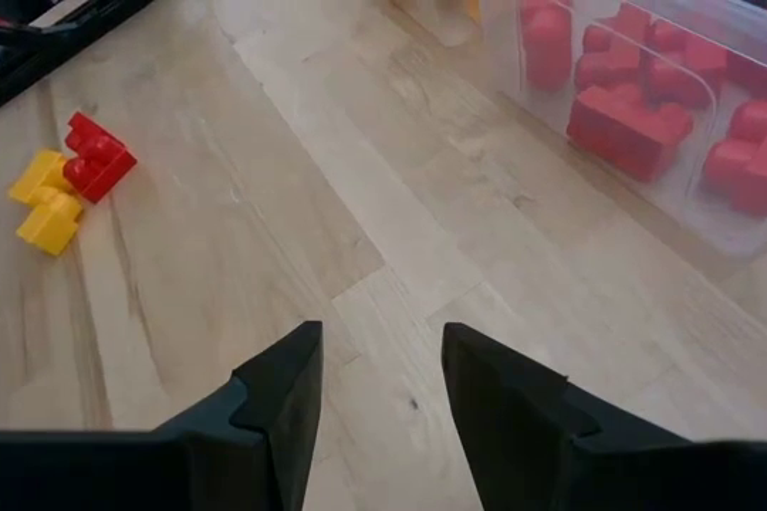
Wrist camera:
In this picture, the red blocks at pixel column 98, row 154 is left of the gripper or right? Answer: left
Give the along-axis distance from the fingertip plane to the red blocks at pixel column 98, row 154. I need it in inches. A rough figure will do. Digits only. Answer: 14
